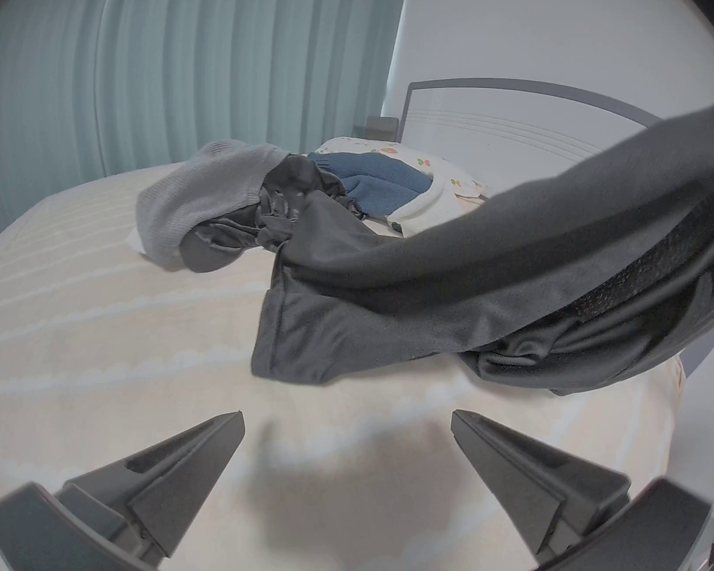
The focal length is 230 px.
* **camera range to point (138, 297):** 16.6 cm.
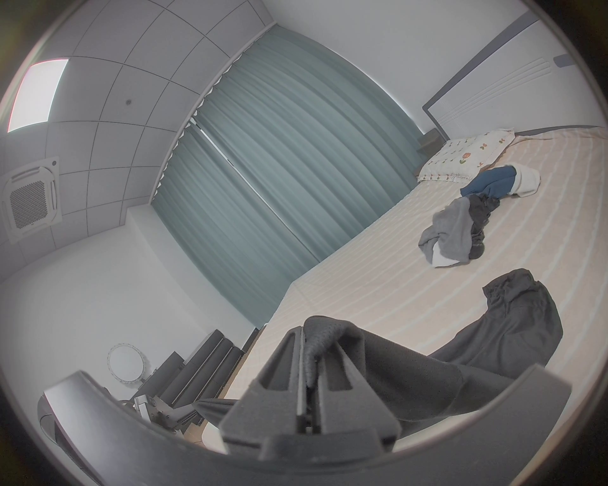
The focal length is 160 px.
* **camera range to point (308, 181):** 158.7 cm.
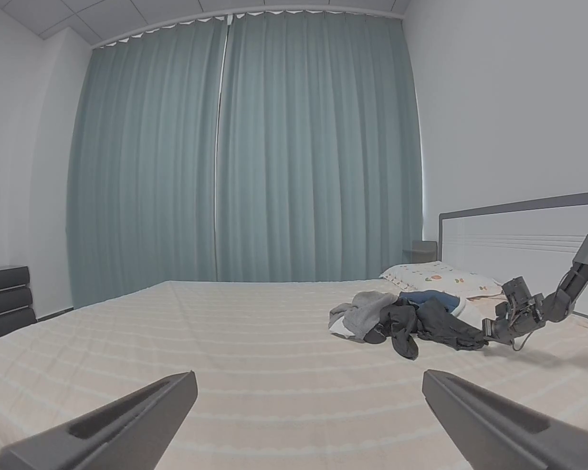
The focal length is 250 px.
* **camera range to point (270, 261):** 193.1 cm.
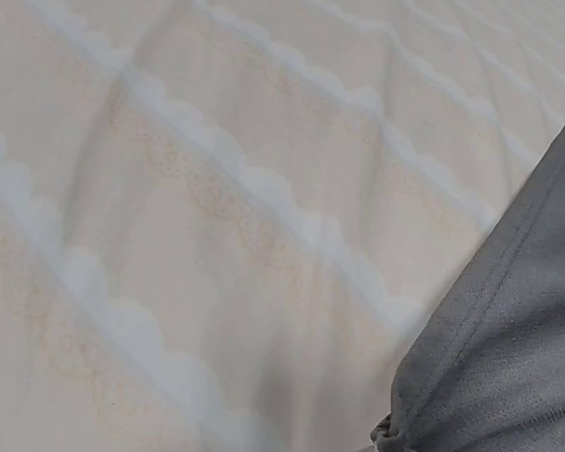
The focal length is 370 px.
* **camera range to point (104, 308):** 12.4 cm.
